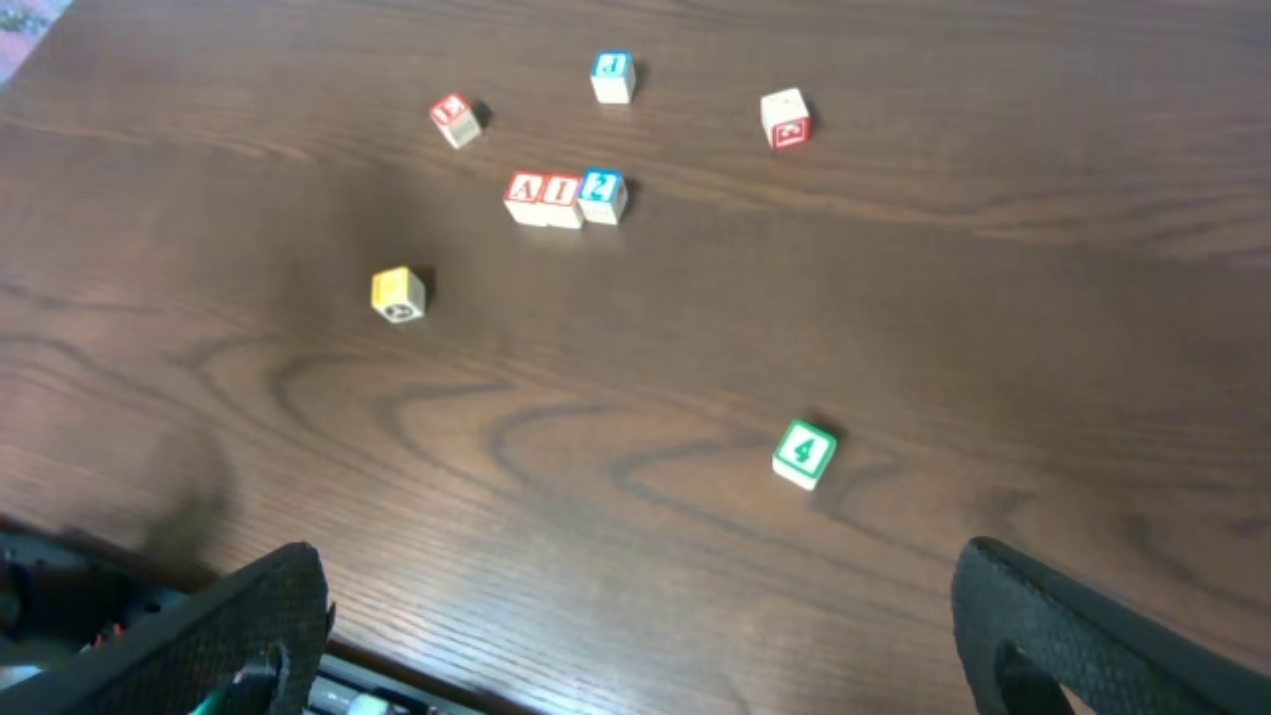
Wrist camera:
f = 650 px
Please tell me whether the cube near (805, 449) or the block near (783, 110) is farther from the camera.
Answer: the block
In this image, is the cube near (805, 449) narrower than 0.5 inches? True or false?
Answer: false
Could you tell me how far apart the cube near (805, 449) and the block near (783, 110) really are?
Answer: 10.7 inches
